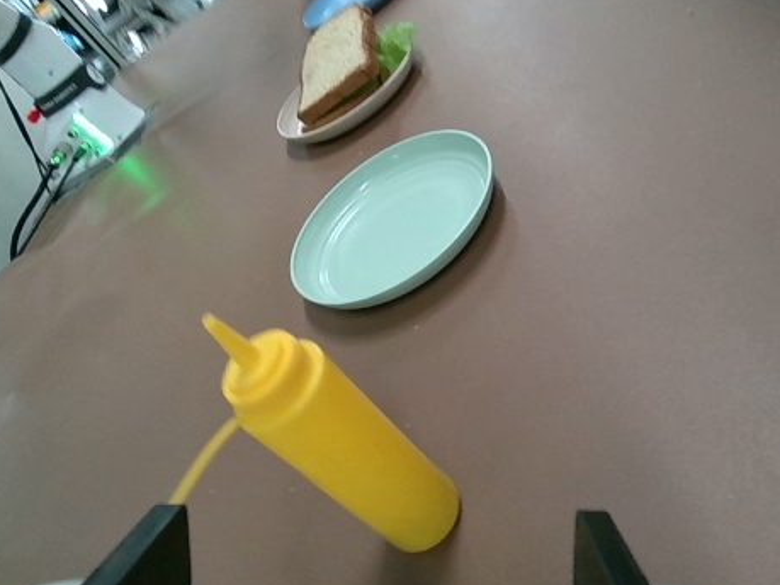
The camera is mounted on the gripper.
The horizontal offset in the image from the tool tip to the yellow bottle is 0.045 meters left.
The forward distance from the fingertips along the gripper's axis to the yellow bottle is 0.109 meters.
